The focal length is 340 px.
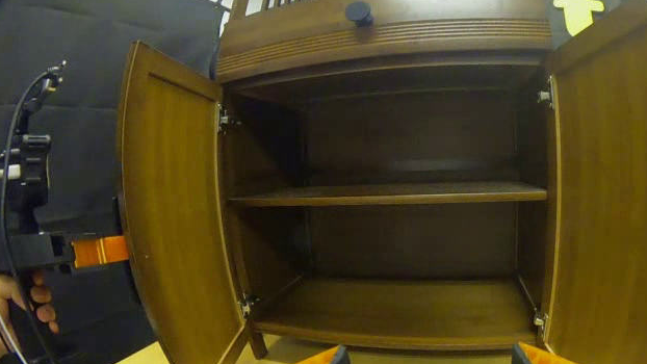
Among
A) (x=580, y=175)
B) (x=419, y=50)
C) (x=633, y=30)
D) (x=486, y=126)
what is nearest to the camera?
(x=633, y=30)

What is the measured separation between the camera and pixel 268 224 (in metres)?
0.67

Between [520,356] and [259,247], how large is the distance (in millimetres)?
571

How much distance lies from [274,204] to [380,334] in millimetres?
295

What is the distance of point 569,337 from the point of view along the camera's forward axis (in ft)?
0.96

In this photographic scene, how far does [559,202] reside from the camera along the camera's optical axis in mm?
357

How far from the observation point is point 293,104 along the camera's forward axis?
75.5cm

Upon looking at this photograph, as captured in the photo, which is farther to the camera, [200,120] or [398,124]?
[398,124]

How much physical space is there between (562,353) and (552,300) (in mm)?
93

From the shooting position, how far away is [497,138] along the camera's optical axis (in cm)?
64.7

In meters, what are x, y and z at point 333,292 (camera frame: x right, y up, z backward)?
(0.012, -0.276, -0.706)

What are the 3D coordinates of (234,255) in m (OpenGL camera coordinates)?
(-0.161, -0.138, -0.559)

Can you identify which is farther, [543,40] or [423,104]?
[423,104]

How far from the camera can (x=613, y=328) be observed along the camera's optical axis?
7.81 inches

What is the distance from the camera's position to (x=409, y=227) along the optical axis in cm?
75.9

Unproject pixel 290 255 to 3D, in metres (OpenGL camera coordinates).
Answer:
(-0.080, -0.184, -0.740)

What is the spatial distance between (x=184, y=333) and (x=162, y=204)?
0.617 ft

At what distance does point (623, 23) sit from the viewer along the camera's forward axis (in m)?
0.17

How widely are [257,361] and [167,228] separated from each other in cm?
36.4

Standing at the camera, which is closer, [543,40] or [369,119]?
[543,40]

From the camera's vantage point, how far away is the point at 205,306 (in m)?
0.45

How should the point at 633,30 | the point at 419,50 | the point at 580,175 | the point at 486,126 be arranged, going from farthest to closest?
the point at 486,126 > the point at 419,50 > the point at 580,175 > the point at 633,30

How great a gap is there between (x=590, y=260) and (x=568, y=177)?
0.13 m
